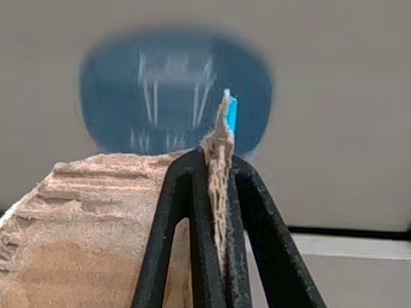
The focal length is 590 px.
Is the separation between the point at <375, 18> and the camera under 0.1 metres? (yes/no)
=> no
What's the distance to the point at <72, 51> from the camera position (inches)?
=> That's 10.8 inches.
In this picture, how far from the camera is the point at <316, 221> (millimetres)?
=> I'd say 366 millimetres.
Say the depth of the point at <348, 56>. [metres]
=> Estimated at 0.281 metres.
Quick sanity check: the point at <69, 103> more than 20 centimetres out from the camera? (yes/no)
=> yes
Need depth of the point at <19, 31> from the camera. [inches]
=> About 10.4 inches.
